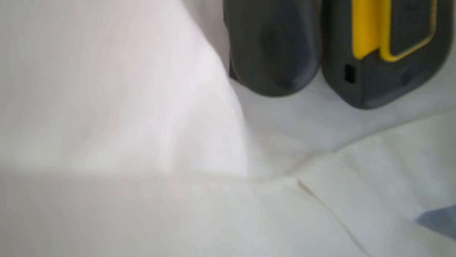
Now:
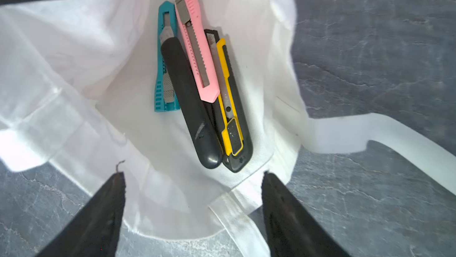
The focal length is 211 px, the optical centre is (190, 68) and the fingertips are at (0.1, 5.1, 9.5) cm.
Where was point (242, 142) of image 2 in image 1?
[435, 23]
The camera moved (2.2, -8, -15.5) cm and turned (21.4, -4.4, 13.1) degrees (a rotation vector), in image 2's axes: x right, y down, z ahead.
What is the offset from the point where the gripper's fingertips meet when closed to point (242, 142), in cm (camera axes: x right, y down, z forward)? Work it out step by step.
Match in image 1: (435, 23)
Lens distortion: small
With the camera's turn undone = (435, 23) rotated by (-21.4, 4.4, -13.1) degrees = (451, 43)
Disparity in x = 451 - 242 = 209 px
Pixels from centre = 451 - 190 = 261 px
Depth = (focal length × move right - pixels from centre × move ahead) / disparity = (211 × 2.2 - 261 × (-15.5)) / 209 = (464.2 - (-4045.5)) / 209 = 4509.7 / 209 = 21.6 cm
Right of the camera ≈ 5.4 cm
Down from the camera ≈ 7.2 cm
Offset = (right, down, depth) - fingertips = (5.4, 7.2, 21.6) - (0.1, 5.1, 9.5) = (5.3, 2.1, 12.1) cm
If I closed now, would that point be between the fingertips? no
